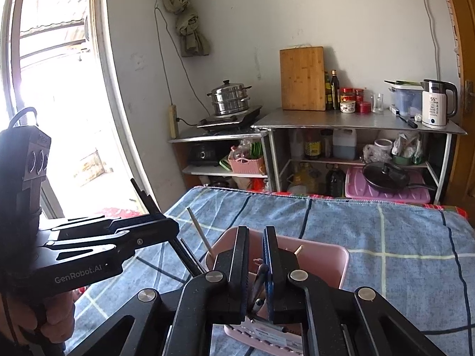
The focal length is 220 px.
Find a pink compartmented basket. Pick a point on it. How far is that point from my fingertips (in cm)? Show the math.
Where the fingertips would meet: pixel (255, 238), depth ≈ 12.9 cm
Pink compartmented basket: pixel (240, 165), depth ≈ 134.5 cm
Ahead = object depth - fingertip depth = 134.5 - 12.9 = 121.6 cm
Right of the fingertips ≈ -8.3 cm
Down from the fingertips ≈ -11.7 cm
Distance = √(ahead² + right² + down²) = √(121.6² + (-8.3)² + (-11.7)²) = 122.4 cm
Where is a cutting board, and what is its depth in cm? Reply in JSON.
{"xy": [303, 92], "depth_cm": 136.2}
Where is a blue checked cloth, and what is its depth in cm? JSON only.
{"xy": [417, 254], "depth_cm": 29.9}
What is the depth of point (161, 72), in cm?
129.5
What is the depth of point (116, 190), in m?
2.569
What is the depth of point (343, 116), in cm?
116.3
